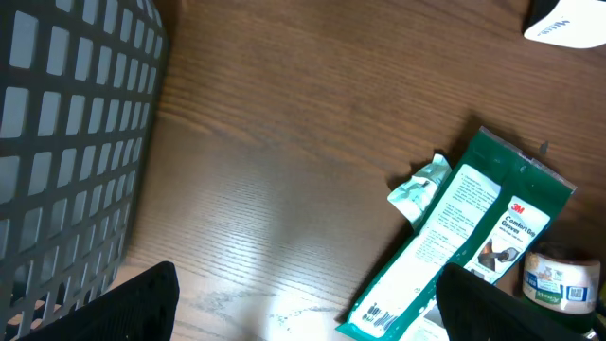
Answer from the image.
camera-to-point at (204, 157) distance (centimetres) = 37.4
the point at (422, 311) depth value (centimetres) = 37.5
the point at (526, 80) depth (from camera) (centimetres) = 36.3
camera range to the point at (198, 275) (centimetres) = 39.5
direct distance the point at (526, 80)–the point at (511, 278) (centimetres) = 25.0
